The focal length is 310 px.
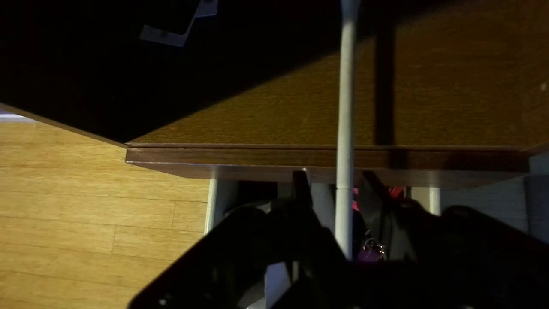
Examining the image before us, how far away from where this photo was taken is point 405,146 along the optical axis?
24.5 centimetres

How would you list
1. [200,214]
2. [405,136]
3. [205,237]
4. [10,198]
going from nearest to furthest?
[205,237], [405,136], [200,214], [10,198]

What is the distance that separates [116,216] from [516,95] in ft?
5.463

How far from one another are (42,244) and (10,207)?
0.290 m

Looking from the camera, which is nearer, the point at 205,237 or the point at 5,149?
the point at 205,237

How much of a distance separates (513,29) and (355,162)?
16.3 centimetres

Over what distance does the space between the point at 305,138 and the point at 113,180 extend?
158.2cm

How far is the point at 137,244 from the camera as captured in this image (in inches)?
58.72

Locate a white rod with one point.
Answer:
[345, 120]

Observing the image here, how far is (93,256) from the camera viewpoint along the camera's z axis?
1519mm

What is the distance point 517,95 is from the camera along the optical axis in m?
0.238

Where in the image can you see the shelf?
[450, 94]

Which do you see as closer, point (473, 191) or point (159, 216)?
point (473, 191)

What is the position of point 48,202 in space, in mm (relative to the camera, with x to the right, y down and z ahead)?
(-1182, 236, 1629)

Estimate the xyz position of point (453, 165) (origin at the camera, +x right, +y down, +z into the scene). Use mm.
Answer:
(136, 7, 242)

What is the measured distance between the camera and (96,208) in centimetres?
157.7

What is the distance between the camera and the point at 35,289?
1532 millimetres

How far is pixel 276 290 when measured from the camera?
1.489ft

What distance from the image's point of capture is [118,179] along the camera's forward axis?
5.213ft
